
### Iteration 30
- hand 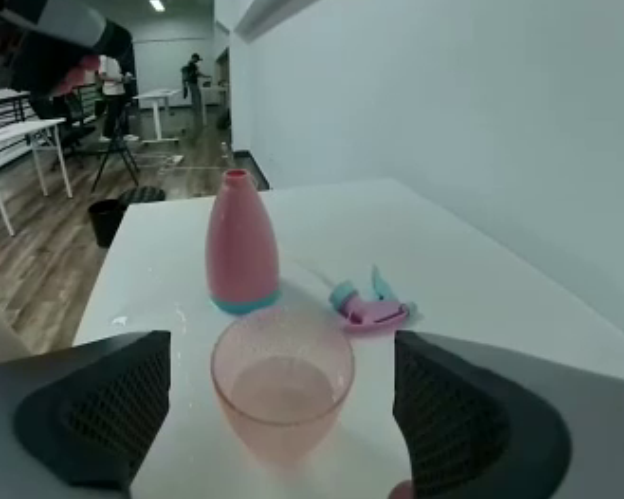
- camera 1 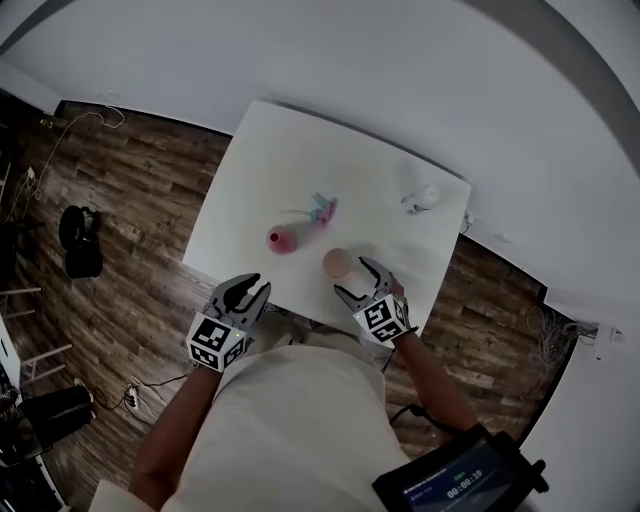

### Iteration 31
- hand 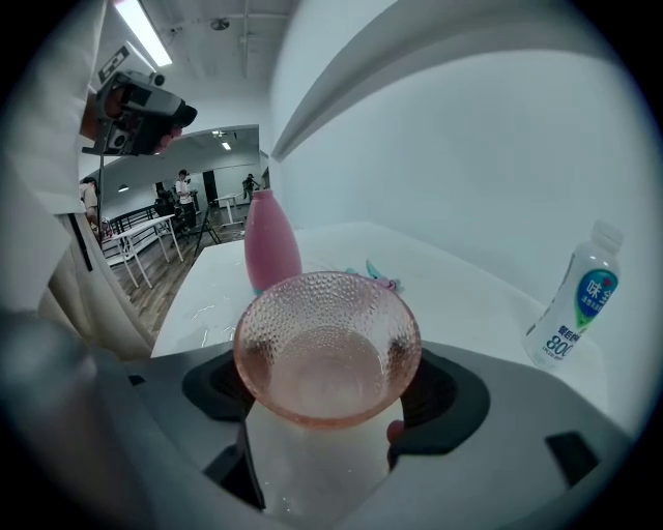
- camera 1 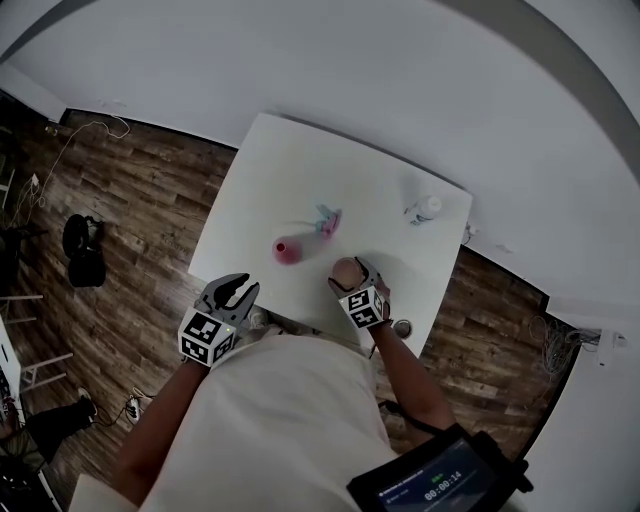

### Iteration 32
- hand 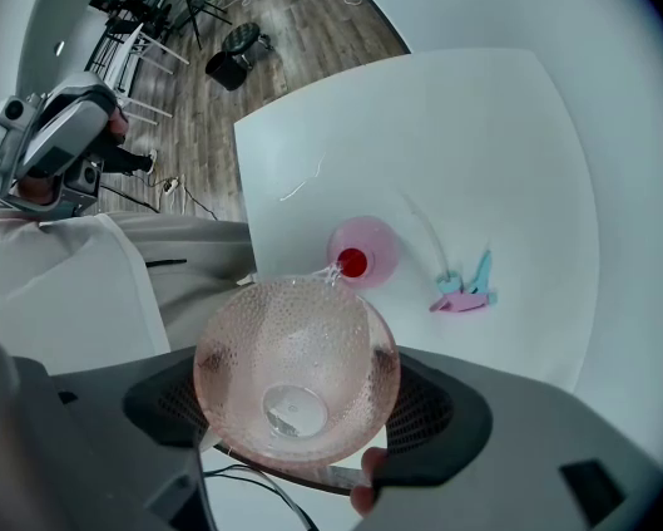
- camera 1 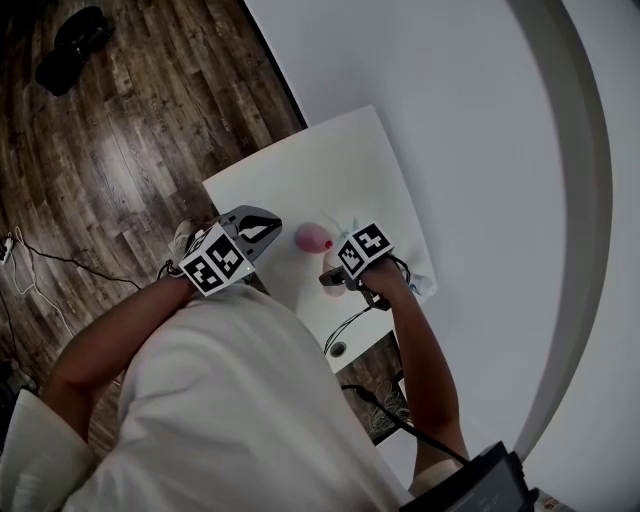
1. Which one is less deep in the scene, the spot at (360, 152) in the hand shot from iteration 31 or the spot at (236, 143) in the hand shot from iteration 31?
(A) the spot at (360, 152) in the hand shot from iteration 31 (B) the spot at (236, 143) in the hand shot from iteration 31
(A) the spot at (360, 152) in the hand shot from iteration 31
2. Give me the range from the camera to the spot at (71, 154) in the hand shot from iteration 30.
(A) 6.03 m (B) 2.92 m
(B) 2.92 m
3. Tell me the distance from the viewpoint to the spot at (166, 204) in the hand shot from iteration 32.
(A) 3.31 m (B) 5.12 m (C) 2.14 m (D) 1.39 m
(D) 1.39 m
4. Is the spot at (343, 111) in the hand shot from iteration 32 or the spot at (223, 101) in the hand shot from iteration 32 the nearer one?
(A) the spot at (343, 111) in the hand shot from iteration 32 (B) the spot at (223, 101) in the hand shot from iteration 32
(A) the spot at (343, 111) in the hand shot from iteration 32
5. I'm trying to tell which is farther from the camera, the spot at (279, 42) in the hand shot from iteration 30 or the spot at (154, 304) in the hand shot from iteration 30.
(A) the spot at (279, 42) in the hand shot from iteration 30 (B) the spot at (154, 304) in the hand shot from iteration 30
(A) the spot at (279, 42) in the hand shot from iteration 30
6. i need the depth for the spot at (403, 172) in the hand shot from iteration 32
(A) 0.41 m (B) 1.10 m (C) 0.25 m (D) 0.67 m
(C) 0.25 m
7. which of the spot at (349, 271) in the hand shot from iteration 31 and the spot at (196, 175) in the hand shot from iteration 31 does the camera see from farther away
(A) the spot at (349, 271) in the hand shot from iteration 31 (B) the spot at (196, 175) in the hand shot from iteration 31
(B) the spot at (196, 175) in the hand shot from iteration 31
